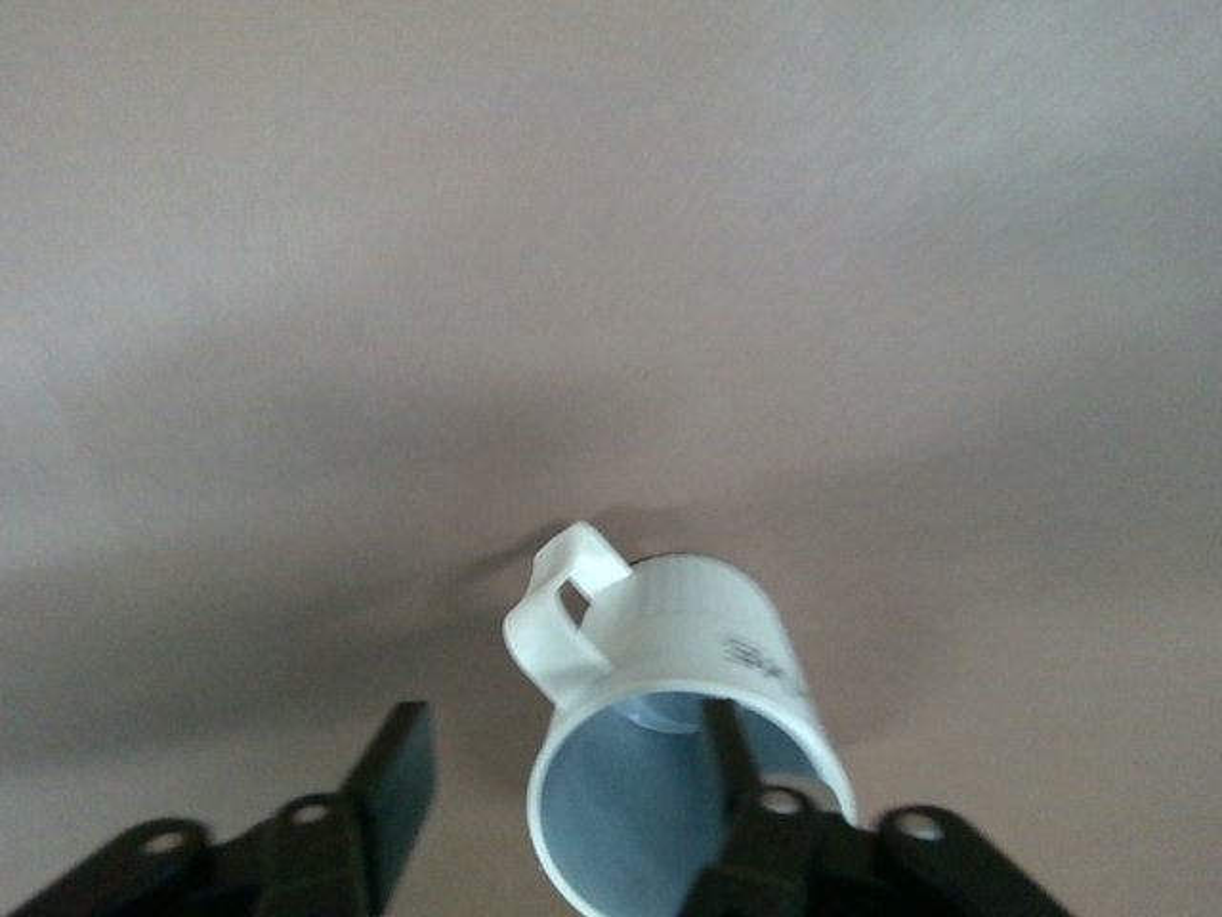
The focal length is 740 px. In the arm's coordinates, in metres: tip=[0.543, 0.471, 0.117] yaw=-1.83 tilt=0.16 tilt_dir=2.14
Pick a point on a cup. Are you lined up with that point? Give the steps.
Cup: at (680, 631)
Spot straight below the gripper: (583, 672)
Offset right in the picture ≈ 0.024 m
Offset up in the picture ≈ 0.005 m
Picture right, in the arm's axes = (cos(yaw), sin(yaw)) = (cos(-1.83), sin(-1.83)) = (-0.256, -0.967)
Picture up, in the arm's axes = (-sin(yaw), cos(yaw)) = (0.967, -0.256)
Move = offset right × picture right + offset up × picture up = 0.024 × (-0.256, -0.967) + 0.005 × (0.967, -0.256) = (-0.001, -0.024) m
Target = tip + move = (0.543, 0.471) + (-0.001, -0.024) = (0.542, 0.447) m
Length of the move = √((-0.001)² + (-0.024)²) = 0.024 m
Lined up (within 0.02 m)? 0.024 ≥ 0.02, so no
